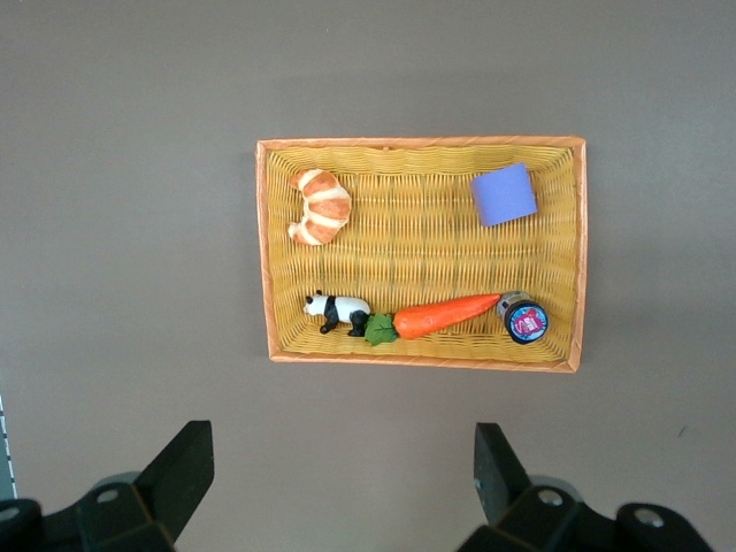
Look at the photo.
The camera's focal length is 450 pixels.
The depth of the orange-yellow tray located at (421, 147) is 21.1 in.
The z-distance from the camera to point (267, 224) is 22.5 in.
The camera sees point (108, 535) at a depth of 3.6 in.
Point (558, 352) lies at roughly 22.1 in from the camera.
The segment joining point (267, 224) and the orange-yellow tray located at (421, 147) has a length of 8.5 in.
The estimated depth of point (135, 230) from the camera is 25.6 in.
